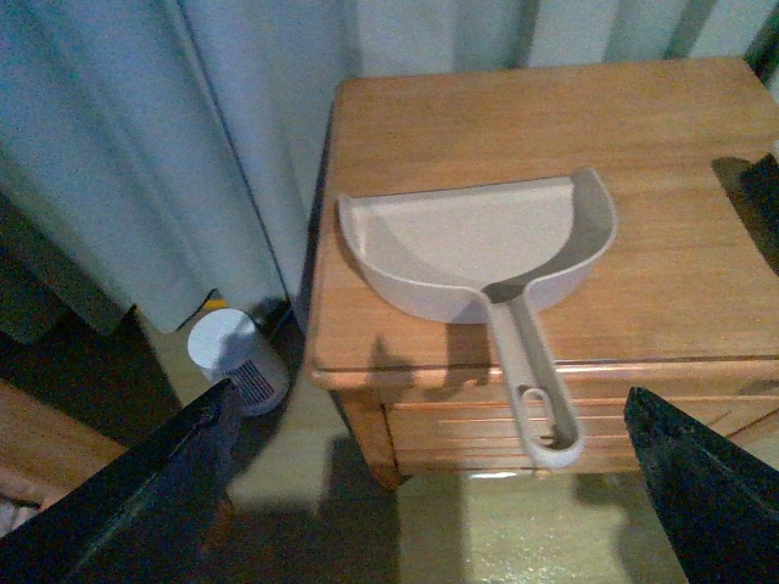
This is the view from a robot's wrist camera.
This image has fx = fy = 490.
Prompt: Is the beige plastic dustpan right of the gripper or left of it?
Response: right

